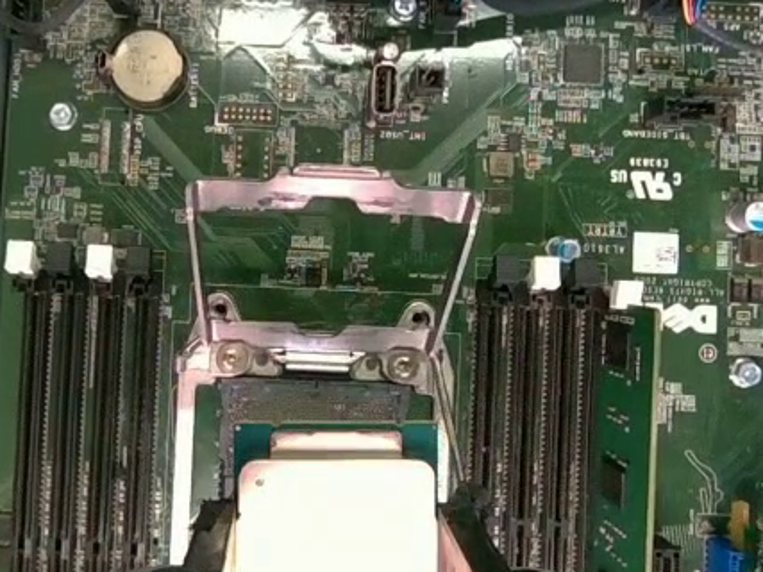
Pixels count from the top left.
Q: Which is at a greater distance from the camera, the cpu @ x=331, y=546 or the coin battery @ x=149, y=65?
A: the coin battery
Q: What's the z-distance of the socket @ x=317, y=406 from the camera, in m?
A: about 0.192 m
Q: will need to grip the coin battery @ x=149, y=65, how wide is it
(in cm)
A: about 2.2 cm
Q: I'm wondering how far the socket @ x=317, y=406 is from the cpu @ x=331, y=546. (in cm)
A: about 4.8 cm
